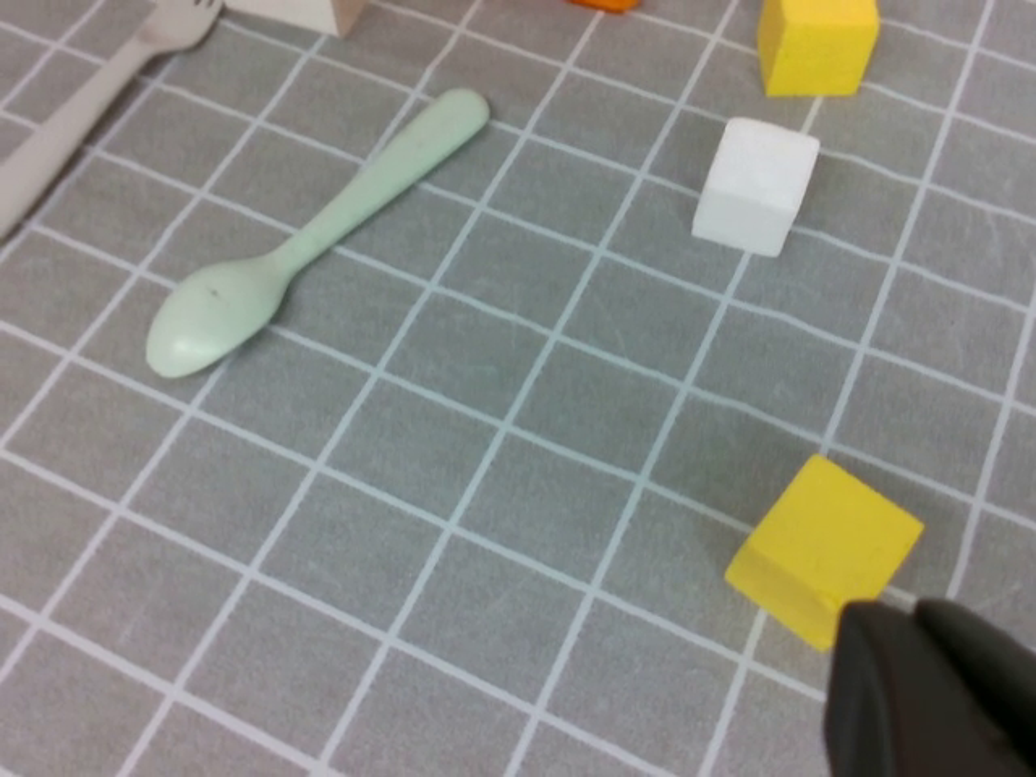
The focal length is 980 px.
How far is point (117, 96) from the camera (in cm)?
38.5
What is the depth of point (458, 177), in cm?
36.6
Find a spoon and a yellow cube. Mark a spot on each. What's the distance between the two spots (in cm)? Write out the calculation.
Spoon: at (306, 242), depth ≈ 34.5 cm
Yellow cube: at (823, 547), depth ≈ 26.4 cm
Offset across the image ≈ 18.2 cm
Depth offset = 34.5 - 26.4 = 8.1 cm
Straight-line distance = sqrt(offset across the image^2 + depth offset^2) = sqrt(18.2^2 + 8.1^2) = 19.9 cm
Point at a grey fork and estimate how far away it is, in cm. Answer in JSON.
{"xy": [63, 114], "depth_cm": 37.8}
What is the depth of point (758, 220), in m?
0.336
